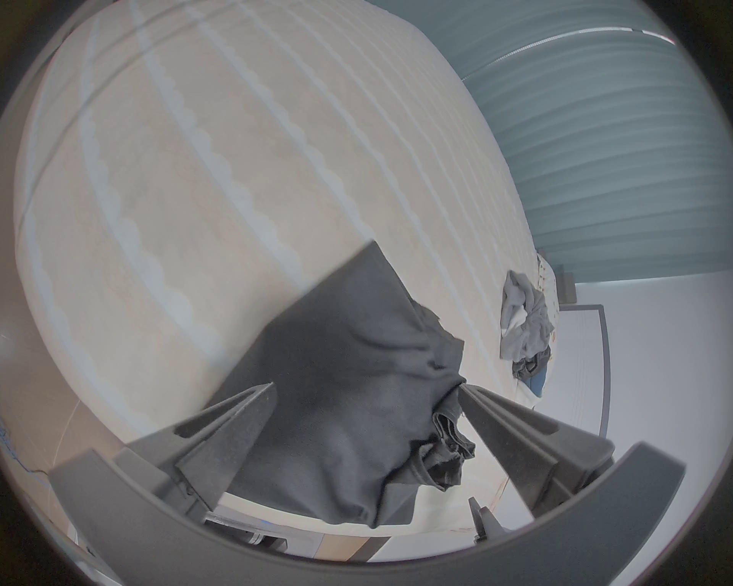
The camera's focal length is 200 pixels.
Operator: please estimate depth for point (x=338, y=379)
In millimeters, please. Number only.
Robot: 142
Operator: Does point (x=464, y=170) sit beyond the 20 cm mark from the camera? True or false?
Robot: true
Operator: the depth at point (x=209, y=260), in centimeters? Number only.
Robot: 10.4
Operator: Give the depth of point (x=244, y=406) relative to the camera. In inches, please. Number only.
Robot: 2.6
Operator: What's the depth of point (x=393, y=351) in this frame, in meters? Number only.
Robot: 0.172
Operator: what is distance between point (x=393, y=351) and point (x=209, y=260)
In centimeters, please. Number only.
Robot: 15.8
